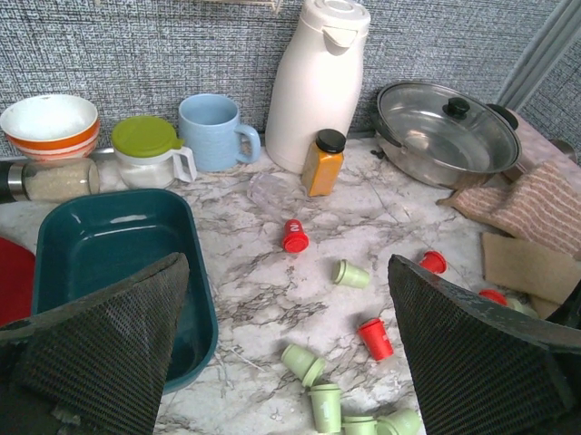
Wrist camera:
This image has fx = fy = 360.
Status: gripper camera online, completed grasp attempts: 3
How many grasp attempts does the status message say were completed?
3 grasp attempts
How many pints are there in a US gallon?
There are 8 US pints in a US gallon.
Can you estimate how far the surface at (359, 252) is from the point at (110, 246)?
0.341 metres
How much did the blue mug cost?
The photo can't tell me what the mug cost.
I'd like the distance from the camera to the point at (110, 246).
0.452 metres
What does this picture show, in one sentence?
It shows a gripper over a kitchen-style counter with assorted containers, cookware and small scattered cups.
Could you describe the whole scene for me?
A marble-patterned counter holds a dark green tray, a white jug, a light blue mug, stacked bowls and a metal pan with a glass lid. Small red and pale green cups are scattered over the surface, with folded cloths on the right. Two dark ribbed gripper fingers reach in from the bottom of the view.
